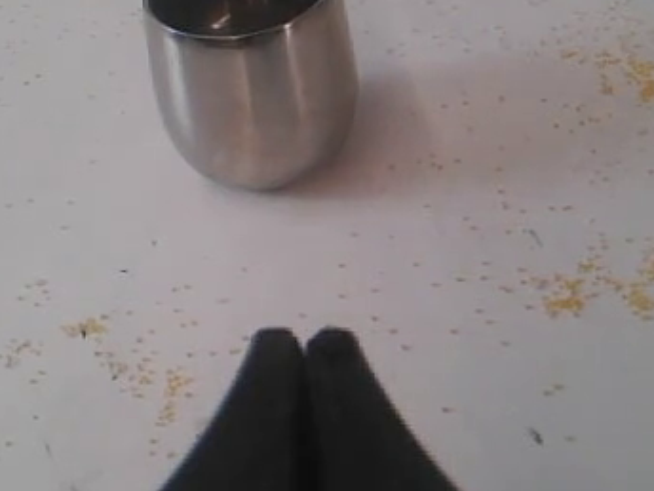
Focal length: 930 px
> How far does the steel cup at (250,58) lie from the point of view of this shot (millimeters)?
That's 299 millimeters.
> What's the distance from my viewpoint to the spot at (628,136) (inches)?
It's roughly 14.0 inches from the lens.
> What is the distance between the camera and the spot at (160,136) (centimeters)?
Somewhere near 37.9 centimeters.
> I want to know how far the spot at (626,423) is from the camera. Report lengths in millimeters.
275 millimeters from the camera.
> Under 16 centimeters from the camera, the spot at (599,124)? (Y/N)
N.
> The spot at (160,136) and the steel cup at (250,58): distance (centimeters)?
roughly 9.2 centimeters
